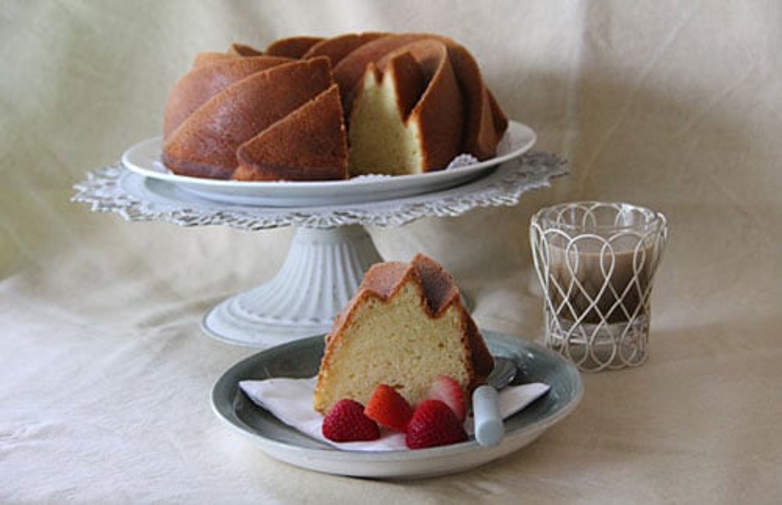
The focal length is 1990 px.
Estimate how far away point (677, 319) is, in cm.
140.2
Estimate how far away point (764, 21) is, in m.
1.500
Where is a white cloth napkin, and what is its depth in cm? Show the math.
Pixel: (390, 440)
Endpoints: (240, 386), (543, 393)
Span in the image = sqrt((543 - 240)^2 + (393 - 386)^2) = 303 px
True span: about 18.2 cm
Depth = focal length * true span / span in the image = 1990 * 18.2 / 303 = 119.5 cm
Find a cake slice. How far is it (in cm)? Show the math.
Pixel: (401, 336)
Endpoints: (318, 374), (465, 310)
Span in the image = sqrt((465 - 318)^2 + (374 - 310)^2) = 160 px
True span: about 9.6 cm
Depth = focal length * true span / span in the image = 1990 * 9.6 / 160 = 119.4 cm
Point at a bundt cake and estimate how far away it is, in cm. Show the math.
Pixel: (369, 111)
Endpoints: (166, 118), (491, 99)
Span in the image = sqrt((491 - 166)^2 + (118 - 99)^2) = 326 px
True span: about 22.6 cm
Depth = focal length * true span / span in the image = 1990 * 22.6 / 326 = 138.0 cm
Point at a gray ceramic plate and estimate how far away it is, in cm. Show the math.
Pixel: (399, 460)
Endpoints: (218, 416), (574, 407)
Span in the image = sqrt((574 - 218)^2 + (416 - 407)^2) = 356 px
True span: about 21.0 cm
Depth = focal length * true span / span in the image = 1990 * 21.0 / 356 = 117.4 cm
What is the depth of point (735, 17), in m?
1.510
